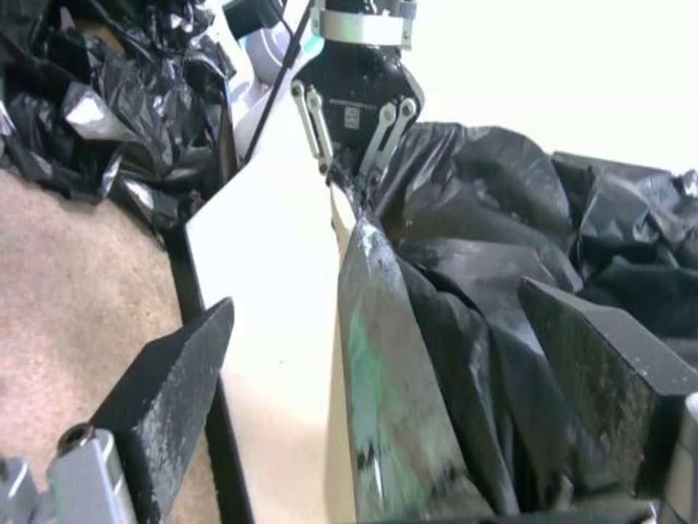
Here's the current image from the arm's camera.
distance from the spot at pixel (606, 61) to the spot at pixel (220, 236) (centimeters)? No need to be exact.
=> 78 centimeters.
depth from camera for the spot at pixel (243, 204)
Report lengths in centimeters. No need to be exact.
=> 82 centimeters.
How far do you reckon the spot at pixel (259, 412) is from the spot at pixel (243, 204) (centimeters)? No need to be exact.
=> 36 centimeters.
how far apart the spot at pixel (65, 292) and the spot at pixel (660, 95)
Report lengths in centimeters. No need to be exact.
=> 89 centimeters.
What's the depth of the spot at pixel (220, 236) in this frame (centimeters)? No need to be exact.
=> 82 centimeters.
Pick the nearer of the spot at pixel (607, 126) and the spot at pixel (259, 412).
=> The spot at pixel (607, 126).
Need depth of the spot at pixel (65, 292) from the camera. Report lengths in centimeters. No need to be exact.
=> 50 centimeters.
